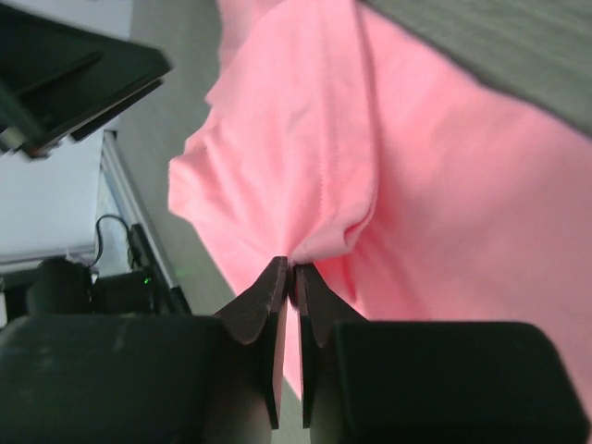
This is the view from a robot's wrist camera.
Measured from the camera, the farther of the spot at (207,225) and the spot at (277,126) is the spot at (207,225).
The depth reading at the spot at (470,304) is 0.153 m.
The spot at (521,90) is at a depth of 0.131 m.
